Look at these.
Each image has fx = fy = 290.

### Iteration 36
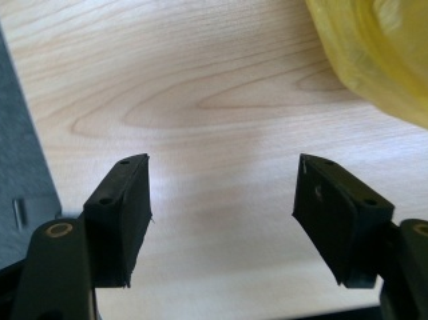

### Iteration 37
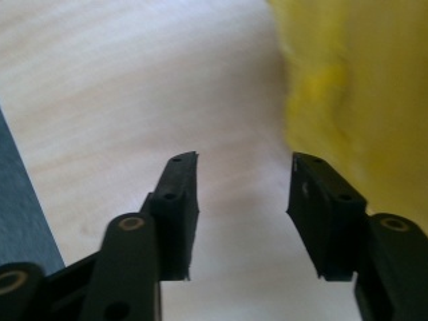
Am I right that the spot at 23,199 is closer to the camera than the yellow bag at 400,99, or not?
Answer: No
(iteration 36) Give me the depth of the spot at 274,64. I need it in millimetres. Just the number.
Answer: 147
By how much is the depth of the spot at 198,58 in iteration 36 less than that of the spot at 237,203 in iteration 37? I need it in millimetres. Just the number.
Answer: 23
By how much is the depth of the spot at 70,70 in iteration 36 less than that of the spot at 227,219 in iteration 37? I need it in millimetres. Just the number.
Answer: 27
